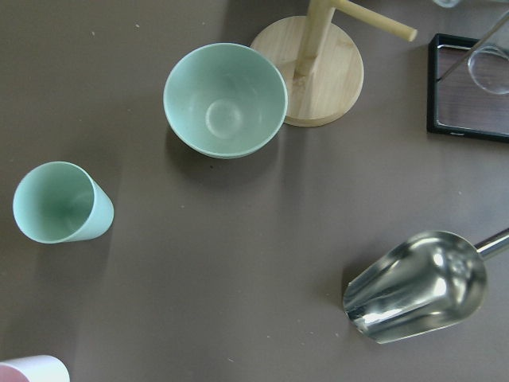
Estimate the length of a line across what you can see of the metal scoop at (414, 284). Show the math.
Physical size: about 14.9 cm
Endpoints: (343, 304), (484, 265)
Apparent size = sqrt((484 - 343)^2 + (304 - 265)^2) = 146 px
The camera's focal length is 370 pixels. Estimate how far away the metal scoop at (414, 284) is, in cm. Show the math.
Distance from the camera = focal length * physical size / apparent size = 370 * 14.9 / 146 = 37.8 cm
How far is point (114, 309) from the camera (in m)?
0.400
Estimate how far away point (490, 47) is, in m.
0.485
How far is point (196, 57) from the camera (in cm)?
41.6
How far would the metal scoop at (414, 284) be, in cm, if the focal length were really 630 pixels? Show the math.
Distance from the camera = focal length * physical size / apparent size = 630 * 14.9 / 146 = 64.3 cm
